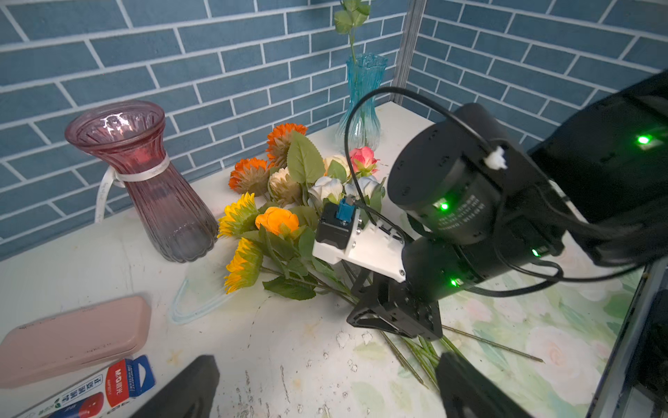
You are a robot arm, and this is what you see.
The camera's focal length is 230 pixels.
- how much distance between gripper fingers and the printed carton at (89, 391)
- About 14.1 inches
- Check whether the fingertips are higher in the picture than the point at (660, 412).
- Yes
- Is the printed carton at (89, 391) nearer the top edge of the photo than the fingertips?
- No
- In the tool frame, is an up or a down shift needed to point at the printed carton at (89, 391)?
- Down
